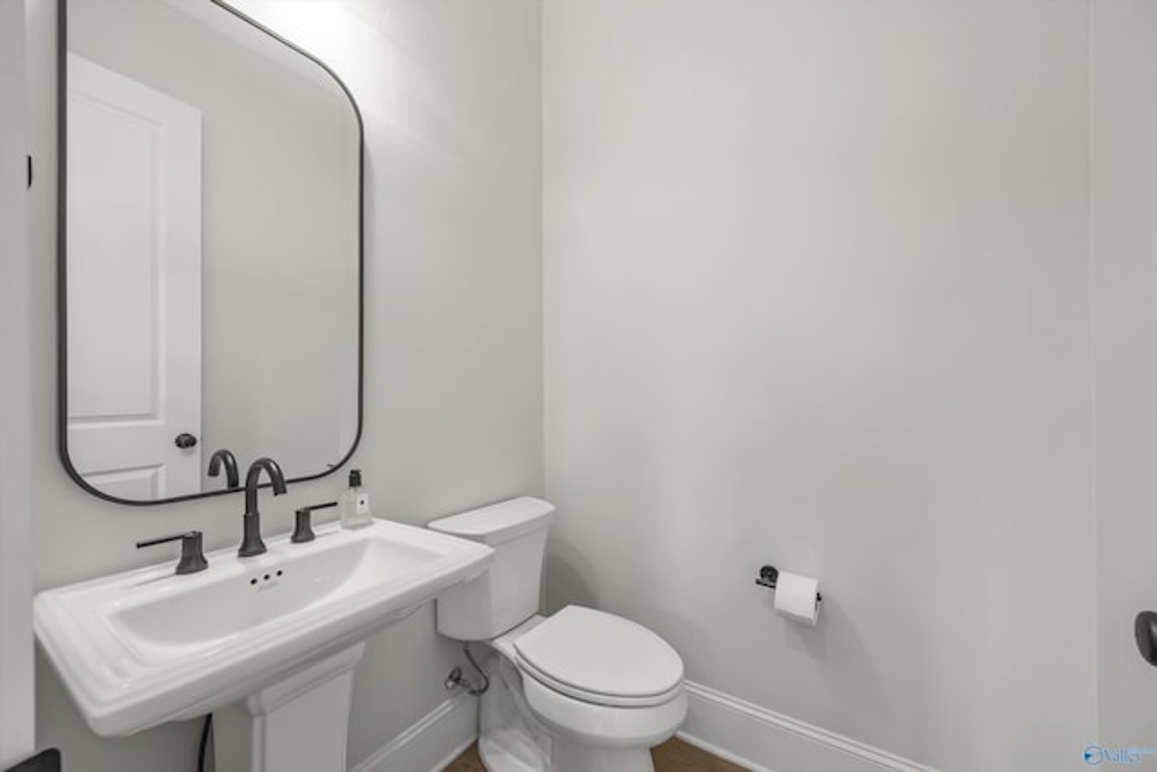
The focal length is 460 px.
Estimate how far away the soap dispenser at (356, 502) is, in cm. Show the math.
Edge pixels: (350, 469), (357, 528)
Actual size ≈ 15.0 cm
Size in pixels = √((357 − 350)² + (528 − 469)²) = 59 px
Depth = focal length × actual size ÷ size in pixels = 460 × 15.0 ÷ 59 = 116.9 cm
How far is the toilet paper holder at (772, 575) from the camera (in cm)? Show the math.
Edge pixels: (757, 574), (822, 595)
Actual size ≈ 21.1 cm
Size in pixels = √((822 − 757)² + (595 − 574)²) = 68 px
Depth = focal length × actual size ÷ size in pixels = 460 × 21.1 ÷ 68 = 142.7 cm
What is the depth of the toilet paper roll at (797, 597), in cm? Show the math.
Edge pixels: (779, 571), (815, 624)
Actual size ≈ 18.4 cm
Size in pixels = √((815 − 779)² + (624 − 571)²) = 64 px
Depth = focal length × actual size ÷ size in pixels = 460 × 18.4 ÷ 64 = 132.2 cm
